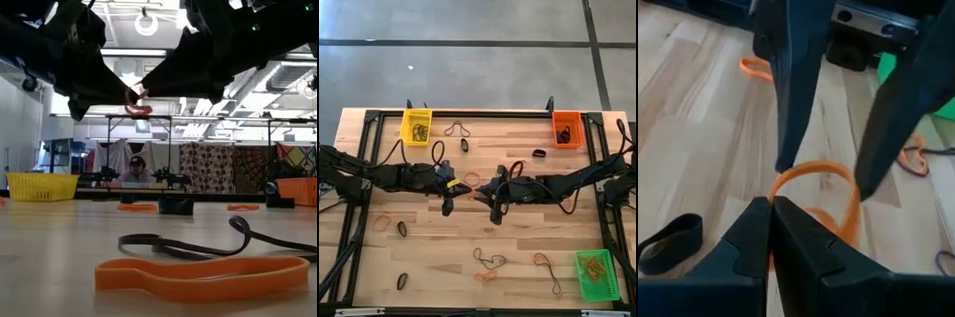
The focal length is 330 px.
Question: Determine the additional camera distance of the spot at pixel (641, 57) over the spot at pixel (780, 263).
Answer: Depth difference is 300 millimetres.

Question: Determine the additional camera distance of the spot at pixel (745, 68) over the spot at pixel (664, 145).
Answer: Depth difference is 140 millimetres.

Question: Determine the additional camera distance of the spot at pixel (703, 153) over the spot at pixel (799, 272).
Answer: Depth difference is 239 millimetres.

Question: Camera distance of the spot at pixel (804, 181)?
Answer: Close to 332 millimetres.

